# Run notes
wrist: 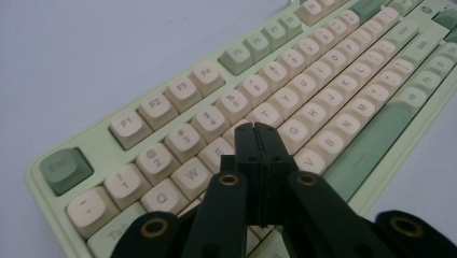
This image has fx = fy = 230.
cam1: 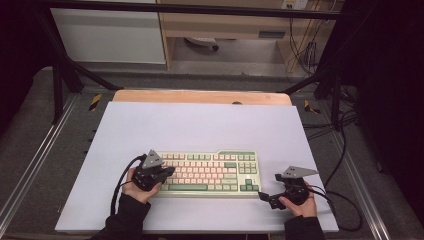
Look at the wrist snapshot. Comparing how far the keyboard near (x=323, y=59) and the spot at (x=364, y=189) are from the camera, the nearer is the spot at (x=364, y=189).
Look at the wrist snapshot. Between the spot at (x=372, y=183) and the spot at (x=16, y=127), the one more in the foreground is the spot at (x=372, y=183).
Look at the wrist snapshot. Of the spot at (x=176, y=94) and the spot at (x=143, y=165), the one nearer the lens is the spot at (x=143, y=165).
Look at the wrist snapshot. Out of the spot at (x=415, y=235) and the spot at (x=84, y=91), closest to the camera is the spot at (x=415, y=235).
